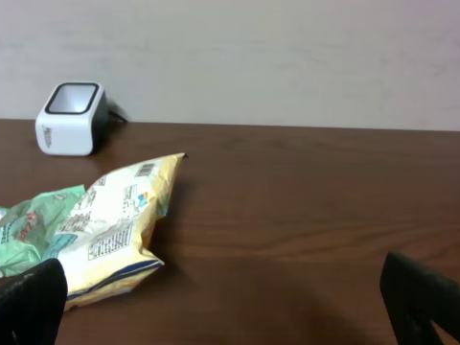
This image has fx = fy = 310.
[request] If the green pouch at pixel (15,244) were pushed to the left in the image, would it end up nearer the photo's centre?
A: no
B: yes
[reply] A: no
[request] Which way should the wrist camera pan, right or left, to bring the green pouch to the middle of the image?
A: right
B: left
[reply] B: left
